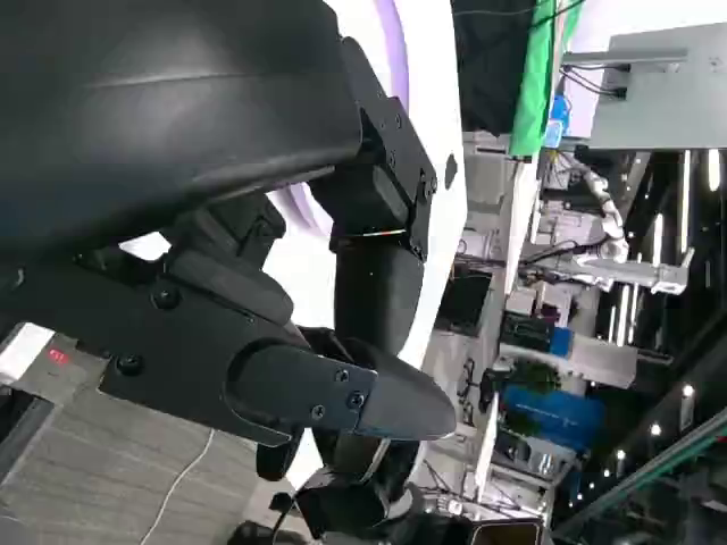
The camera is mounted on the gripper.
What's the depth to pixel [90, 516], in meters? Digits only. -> 1.120
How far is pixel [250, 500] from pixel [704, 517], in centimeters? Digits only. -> 400.5
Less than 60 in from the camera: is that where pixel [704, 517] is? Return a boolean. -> False
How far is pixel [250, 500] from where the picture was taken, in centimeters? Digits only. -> 179.7
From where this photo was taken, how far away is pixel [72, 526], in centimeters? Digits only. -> 107.6
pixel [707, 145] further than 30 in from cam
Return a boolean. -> True
